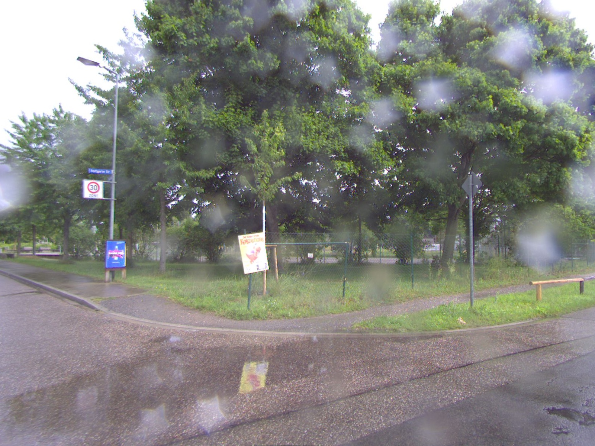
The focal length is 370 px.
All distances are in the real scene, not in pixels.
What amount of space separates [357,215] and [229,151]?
16.4 metres

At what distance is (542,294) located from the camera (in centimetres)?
946

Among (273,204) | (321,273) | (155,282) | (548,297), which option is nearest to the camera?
(548,297)

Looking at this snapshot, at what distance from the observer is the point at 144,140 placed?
44.0 ft

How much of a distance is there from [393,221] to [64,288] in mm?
22863

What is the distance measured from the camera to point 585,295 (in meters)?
9.97

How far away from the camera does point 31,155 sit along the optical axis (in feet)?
80.2

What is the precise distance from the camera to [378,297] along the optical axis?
9618 mm

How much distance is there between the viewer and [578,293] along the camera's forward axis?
10.2m

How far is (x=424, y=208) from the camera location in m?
27.4

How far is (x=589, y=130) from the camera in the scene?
16.9 meters

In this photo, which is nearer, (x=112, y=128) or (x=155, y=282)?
(x=155, y=282)

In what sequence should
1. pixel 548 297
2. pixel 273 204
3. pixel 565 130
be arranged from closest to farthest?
pixel 548 297
pixel 565 130
pixel 273 204

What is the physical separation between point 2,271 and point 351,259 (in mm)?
23334

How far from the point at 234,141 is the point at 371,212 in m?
15.2

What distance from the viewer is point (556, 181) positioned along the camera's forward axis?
13.4 meters

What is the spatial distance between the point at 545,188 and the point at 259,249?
14.7 m

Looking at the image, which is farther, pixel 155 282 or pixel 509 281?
pixel 509 281

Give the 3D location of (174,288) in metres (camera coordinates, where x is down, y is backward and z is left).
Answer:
(1.72, -9.90, 3.34)

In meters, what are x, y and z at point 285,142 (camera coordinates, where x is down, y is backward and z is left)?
(-2.72, -12.82, 0.44)

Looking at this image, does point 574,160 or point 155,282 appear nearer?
point 155,282

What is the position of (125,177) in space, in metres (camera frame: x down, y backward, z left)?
(-1.95, -16.01, 7.57)

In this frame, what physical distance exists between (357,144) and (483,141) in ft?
15.5
